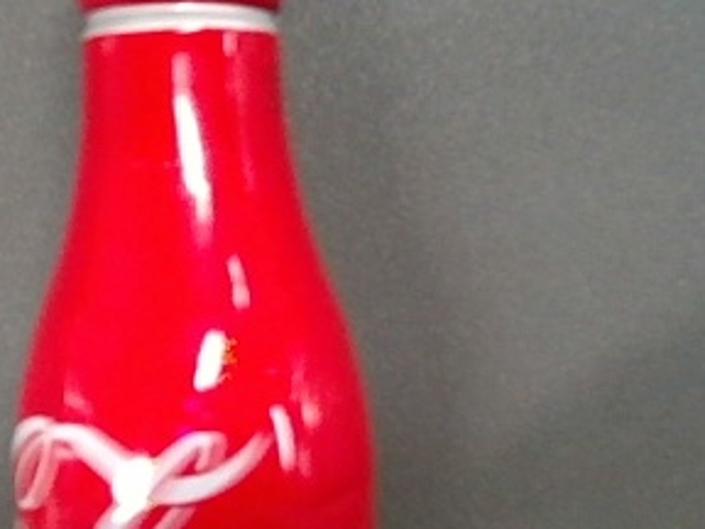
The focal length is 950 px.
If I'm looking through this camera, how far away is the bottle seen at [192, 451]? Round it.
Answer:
I'd say 4 inches.
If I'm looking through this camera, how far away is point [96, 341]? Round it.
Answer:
I'd say 5 inches.
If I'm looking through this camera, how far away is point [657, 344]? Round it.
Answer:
I'd say 7 inches.
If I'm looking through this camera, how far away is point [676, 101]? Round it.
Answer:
I'd say 6 inches.
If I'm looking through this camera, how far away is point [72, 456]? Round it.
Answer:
I'd say 4 inches.
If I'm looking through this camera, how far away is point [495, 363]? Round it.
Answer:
I'd say 6 inches.
